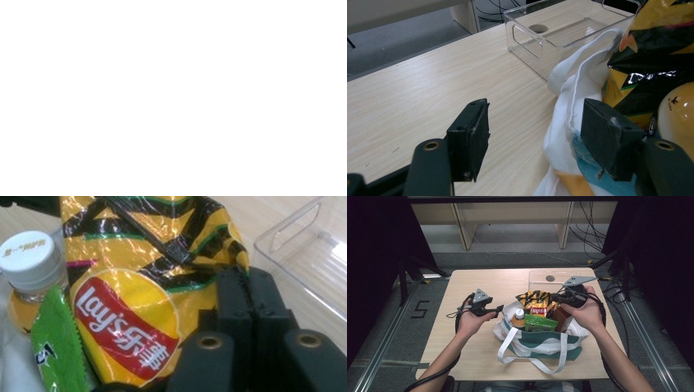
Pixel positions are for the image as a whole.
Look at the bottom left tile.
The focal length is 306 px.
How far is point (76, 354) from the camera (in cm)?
13.2
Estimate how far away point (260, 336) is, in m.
0.080
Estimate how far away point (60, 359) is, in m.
0.154
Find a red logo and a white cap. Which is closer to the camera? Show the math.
Red logo: pixel (124, 329), depth ≈ 13.4 cm
White cap: pixel (26, 262), depth ≈ 15.5 cm
Depths: 13.4 < 15.5
Closer to the camera: red logo
